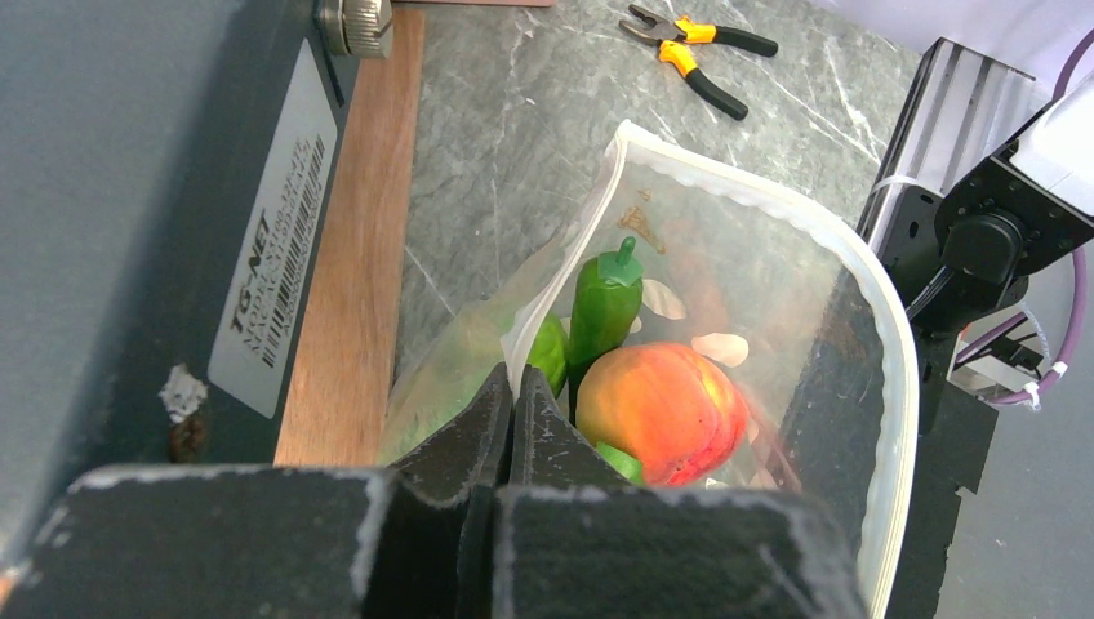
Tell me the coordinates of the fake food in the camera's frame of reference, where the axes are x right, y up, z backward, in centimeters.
(5.3, -4.1, -24.2)
